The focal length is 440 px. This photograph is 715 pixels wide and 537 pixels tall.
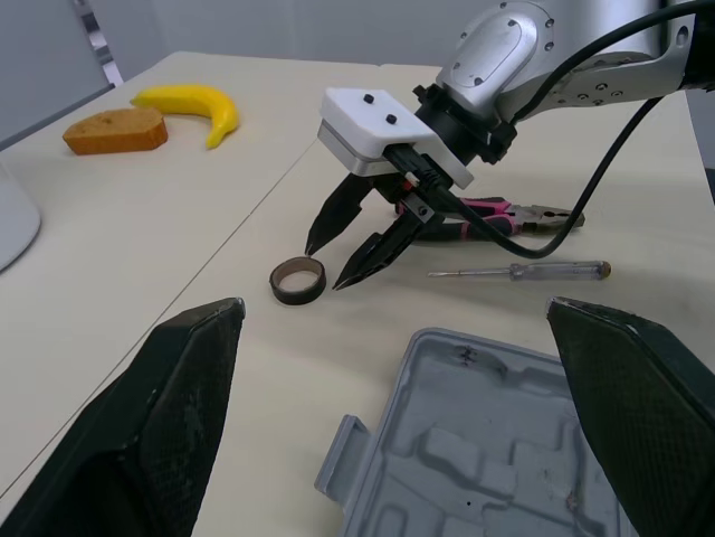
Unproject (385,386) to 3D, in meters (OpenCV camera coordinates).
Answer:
(0.016, 0.071, 0.268)

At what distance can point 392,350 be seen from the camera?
28.7 cm

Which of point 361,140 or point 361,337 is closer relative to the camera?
point 361,140

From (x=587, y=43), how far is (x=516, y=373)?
0.175m

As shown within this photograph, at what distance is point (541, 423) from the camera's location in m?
0.239

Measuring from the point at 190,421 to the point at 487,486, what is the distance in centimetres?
19.0

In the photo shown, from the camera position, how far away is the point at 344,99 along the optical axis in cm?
20.2

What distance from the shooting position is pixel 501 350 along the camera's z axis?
262 mm

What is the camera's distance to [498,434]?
9.29 inches

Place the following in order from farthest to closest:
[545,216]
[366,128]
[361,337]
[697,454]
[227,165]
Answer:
[227,165] → [545,216] → [361,337] → [366,128] → [697,454]

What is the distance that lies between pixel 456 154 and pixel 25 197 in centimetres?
40.2

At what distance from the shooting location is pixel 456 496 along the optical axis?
0.701ft

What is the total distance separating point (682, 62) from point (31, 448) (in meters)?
0.407

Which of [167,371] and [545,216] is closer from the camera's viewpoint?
[167,371]

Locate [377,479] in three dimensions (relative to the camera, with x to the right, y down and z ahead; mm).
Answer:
(8, 104, 217)

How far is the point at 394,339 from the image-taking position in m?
0.294

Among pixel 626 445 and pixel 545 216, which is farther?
pixel 545 216

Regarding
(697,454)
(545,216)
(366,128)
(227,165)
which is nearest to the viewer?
(697,454)

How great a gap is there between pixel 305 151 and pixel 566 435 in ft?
1.244

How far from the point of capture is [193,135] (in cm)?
54.6

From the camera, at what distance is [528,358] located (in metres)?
0.257

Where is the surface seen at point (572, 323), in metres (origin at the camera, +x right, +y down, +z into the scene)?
(0.044, 0.011, 0.090)

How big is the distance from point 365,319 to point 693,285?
0.233 meters
